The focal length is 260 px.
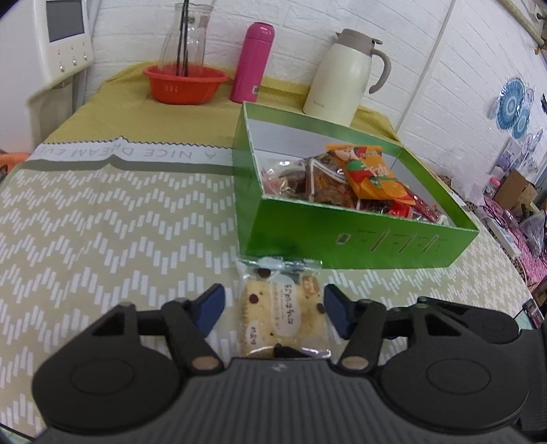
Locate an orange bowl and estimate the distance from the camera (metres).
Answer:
(185, 84), 0.382 metres

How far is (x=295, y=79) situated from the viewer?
595mm

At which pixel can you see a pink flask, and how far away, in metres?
[251,63], 0.466 metres

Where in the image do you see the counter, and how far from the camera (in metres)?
[103, 212], 0.187 metres

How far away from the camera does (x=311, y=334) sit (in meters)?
0.154

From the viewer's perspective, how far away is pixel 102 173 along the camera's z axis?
21.9cm

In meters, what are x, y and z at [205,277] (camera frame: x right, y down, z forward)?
(-0.056, 0.037, 0.179)

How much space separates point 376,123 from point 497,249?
0.509 m

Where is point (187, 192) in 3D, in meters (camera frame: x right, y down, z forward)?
(-0.095, -0.034, 0.242)

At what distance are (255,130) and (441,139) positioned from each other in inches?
34.82

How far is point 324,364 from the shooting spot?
0.196ft

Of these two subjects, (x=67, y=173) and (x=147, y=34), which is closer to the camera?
(x=67, y=173)

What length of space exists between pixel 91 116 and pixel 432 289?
556 mm

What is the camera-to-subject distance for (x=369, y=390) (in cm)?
4.9

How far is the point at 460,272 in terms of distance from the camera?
0.288m

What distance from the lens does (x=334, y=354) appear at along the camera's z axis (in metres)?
0.156

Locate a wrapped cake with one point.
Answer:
(284, 307)

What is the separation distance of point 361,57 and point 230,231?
0.526 meters

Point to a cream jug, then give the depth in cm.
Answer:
(345, 75), 50.6 cm

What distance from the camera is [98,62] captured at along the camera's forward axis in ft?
1.311

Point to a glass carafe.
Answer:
[186,38]

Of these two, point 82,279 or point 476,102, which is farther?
point 476,102

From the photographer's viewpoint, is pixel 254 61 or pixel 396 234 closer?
pixel 396 234
